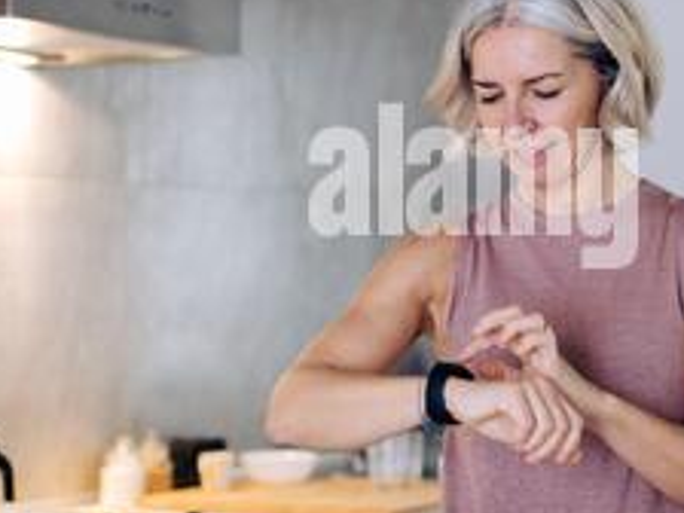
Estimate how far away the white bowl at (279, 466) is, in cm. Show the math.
Edges: (238, 465), (319, 465)
True size: about 17.1 cm
Size in the image = 319 - 238 = 81 px
Focal length: about 1800 px
Distance = focal length * true size / size in the image = 1800 * 17.1 / 81 = 380.0 cm
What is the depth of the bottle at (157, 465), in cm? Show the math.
Edges: (150, 430), (161, 491)
True size: about 12.7 cm
Size in the image = sqrt((161 - 150)^2 + (491 - 430)^2) = 62 px
Distance = focal length * true size / size in the image = 1800 * 12.7 / 62 = 368.7 cm
